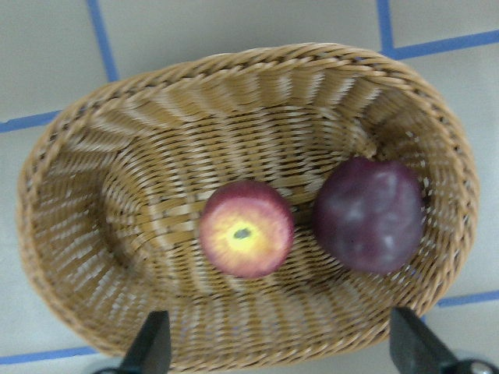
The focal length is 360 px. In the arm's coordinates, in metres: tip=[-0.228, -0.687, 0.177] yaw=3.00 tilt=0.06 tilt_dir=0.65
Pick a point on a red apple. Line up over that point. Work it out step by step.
Red apple: at (246, 225)
Spot straight below the gripper: (273, 248)
Offset right in the image: about -0.019 m
Offset up in the image: about 0.017 m
Image right, in the arm's axes = (cos(yaw), sin(yaw)) = (cos(3.00), sin(3.00)) = (-0.990, 0.141)
Image up, in the arm's axes = (-sin(yaw), cos(yaw)) = (-0.141, -0.990)
Move = offset right * image right + offset up * image up = -0.019 * (-0.990, 0.141) + 0.017 * (-0.141, -0.990) = (0.016, -0.020) m
New position = tip + move = (-0.228, -0.687) + (0.016, -0.020) = (-0.212, -0.707) m
Distance to move = sqrt(0.016^2 + (-0.020)^2) = 0.026 m
Lined up before moving (within 0.02 m)? 0.026 >= 0.02, so no
